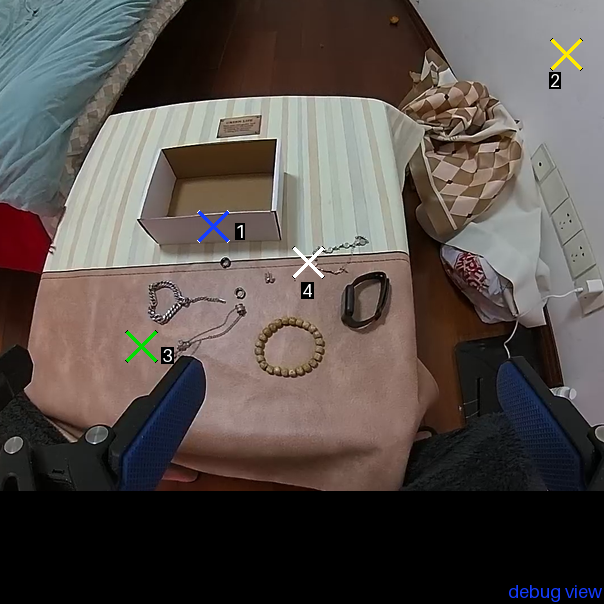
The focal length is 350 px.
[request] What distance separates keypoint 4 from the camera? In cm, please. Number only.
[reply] 44.4
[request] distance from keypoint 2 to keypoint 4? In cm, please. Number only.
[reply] 76.5
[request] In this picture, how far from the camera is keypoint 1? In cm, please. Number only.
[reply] 42.6
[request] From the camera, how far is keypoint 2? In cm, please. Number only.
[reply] 54.4
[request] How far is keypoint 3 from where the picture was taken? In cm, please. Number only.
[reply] 40.3
